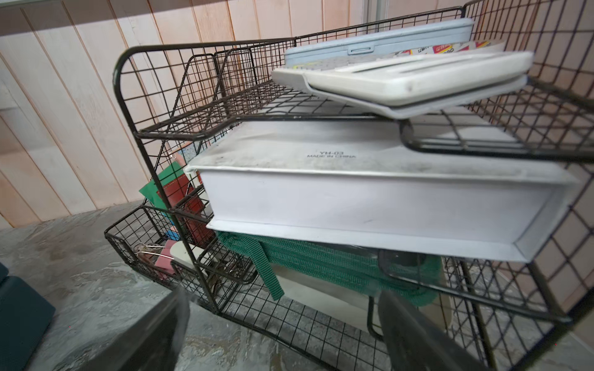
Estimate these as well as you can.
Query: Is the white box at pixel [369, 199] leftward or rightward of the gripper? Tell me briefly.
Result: Easy: right.
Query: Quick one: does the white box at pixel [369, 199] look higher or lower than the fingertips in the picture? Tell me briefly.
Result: The white box at pixel [369, 199] is higher in the picture.
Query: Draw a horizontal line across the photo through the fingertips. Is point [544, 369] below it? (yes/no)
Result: Yes.
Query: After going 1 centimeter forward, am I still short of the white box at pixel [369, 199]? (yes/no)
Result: yes
